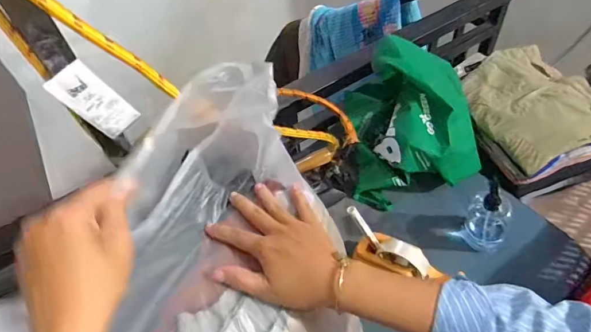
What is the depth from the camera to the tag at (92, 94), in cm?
55.1
